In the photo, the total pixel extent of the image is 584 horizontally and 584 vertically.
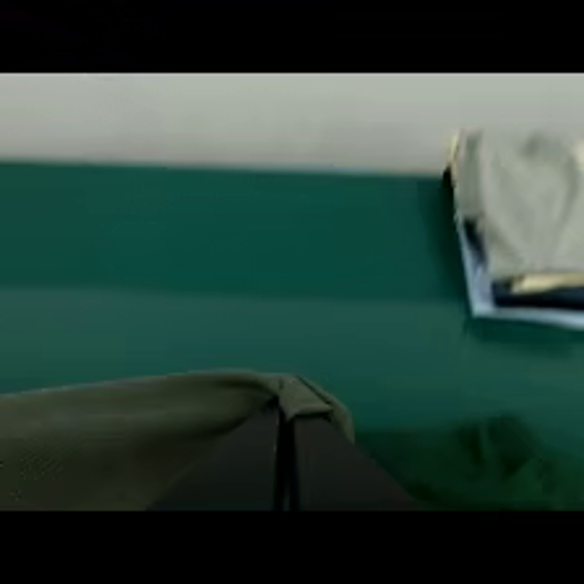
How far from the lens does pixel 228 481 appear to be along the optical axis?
0.376 ft

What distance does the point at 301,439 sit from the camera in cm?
14.1

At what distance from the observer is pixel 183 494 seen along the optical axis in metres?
0.109

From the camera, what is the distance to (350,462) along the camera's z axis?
4.86 inches

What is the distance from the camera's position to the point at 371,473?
11.8cm

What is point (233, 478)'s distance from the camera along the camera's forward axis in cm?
11.6

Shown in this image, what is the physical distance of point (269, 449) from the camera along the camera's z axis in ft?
0.425
